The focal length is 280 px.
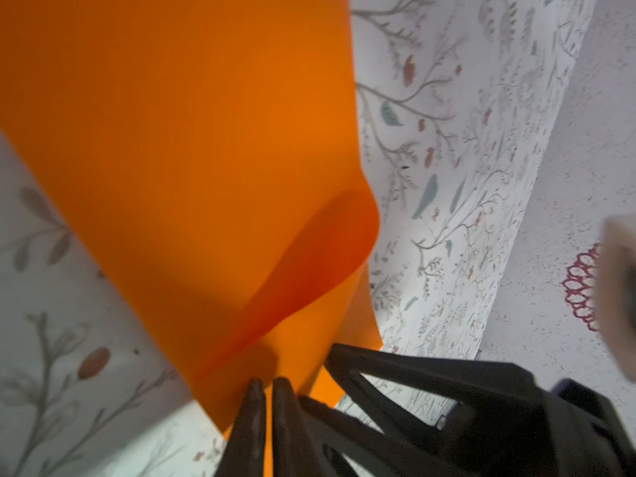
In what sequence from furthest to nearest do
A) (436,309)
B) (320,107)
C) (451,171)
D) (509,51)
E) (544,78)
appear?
(544,78), (436,309), (509,51), (451,171), (320,107)

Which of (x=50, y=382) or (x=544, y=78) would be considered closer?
(x=50, y=382)

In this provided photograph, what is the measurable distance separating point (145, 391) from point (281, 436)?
0.132 feet

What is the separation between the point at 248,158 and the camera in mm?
78

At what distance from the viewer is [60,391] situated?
0.187ft

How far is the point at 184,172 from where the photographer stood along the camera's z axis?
0.065 meters

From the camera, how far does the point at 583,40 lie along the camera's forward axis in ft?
1.543

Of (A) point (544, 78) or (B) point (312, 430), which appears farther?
(A) point (544, 78)

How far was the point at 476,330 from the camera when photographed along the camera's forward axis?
1.804 ft

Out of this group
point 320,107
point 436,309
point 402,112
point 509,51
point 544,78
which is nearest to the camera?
point 320,107

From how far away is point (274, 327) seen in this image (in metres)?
0.100

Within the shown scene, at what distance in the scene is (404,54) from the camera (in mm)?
126

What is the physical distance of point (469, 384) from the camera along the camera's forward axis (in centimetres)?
12.5

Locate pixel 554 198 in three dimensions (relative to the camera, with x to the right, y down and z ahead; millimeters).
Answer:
(408, -67, 575)

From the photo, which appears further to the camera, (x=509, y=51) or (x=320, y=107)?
(x=509, y=51)

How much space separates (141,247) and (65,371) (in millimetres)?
31

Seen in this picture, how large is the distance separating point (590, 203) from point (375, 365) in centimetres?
60.0

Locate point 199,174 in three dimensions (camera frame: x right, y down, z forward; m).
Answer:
(-0.030, -0.015, 0.068)

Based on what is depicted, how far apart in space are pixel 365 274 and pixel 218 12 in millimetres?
124

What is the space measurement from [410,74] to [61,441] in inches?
6.73

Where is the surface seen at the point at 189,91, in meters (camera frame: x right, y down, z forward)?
(-0.030, -0.032, 0.061)

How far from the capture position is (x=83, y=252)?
53 millimetres
